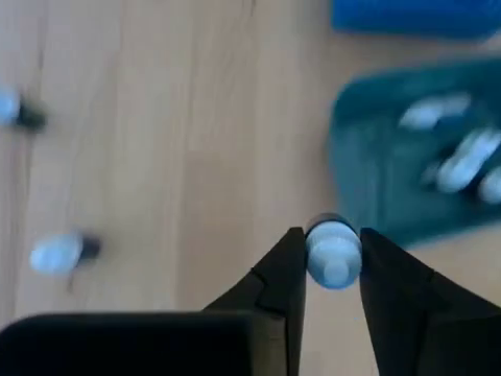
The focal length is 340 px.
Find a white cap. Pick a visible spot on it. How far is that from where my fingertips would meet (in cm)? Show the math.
Where the fingertips would meet: pixel (334, 244), depth ~ 10.9 cm
White cap: pixel (56, 252), depth ~ 17.5 cm
Forward = object depth - fingertip depth = 17.5 - 10.9 = 6.6 cm
Right of the fingertips ~ -13.8 cm
Down from the fingertips ~ 1.6 cm
Straight-line distance = sqrt(forward**2 + right**2 + down**2) = sqrt(6.6**2 + (-13.8)**2 + 1.6**2) = 15.4 cm
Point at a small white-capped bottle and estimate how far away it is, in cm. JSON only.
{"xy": [332, 239], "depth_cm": 9.7}
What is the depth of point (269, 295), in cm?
6.4
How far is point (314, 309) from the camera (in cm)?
22.8
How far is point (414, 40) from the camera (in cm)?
26.1
